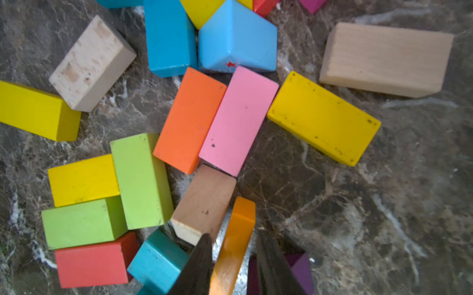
Q1. What is the forward (approach-axis) distance from the jaw tips to the blue brick at (237, 36), in cm? Round it. Spell it out.
A1. Five centimetres

Q2. What is the forward (approach-axis) distance from the jaw tips to the orange block at (201, 92), in cm? Round it. Spell it out.
A2. Five centimetres

Q3. What is the forward (approach-axis) distance from the jaw tips to the green brick at (142, 176), in cm? Round it. Spell it out.
A3. Three centimetres

Q4. how far left-right is the green brick at (142, 176) relative to the hand
I need it in cm. Round it. Spell it out.
A4. Seven centimetres left

Q5. Tell me how to nudge the arm so it's aiming right at the orange block at (201, 92). I need it in cm. Round it. Spell it out.
A5. Two centimetres left, seven centimetres up

